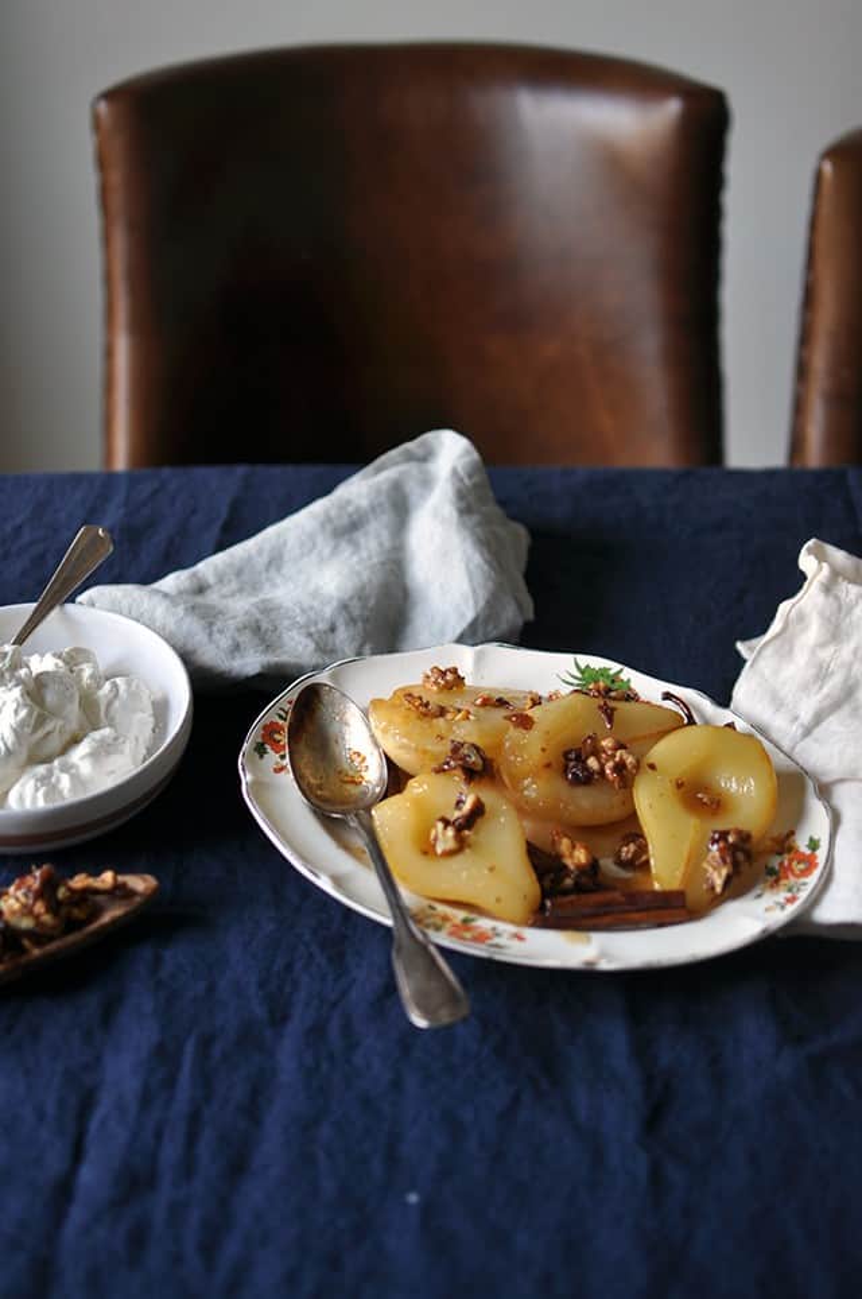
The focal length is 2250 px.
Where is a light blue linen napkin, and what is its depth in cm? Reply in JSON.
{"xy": [349, 576], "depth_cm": 136.3}
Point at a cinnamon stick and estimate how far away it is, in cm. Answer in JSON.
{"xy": [614, 910], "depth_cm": 106.7}
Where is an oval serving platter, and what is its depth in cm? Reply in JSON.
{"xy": [497, 935], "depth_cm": 105.3}
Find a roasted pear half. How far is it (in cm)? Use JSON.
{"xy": [702, 802], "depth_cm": 112.6}
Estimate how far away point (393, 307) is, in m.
1.83
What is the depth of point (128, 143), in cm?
172.7
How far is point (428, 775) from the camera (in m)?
1.13
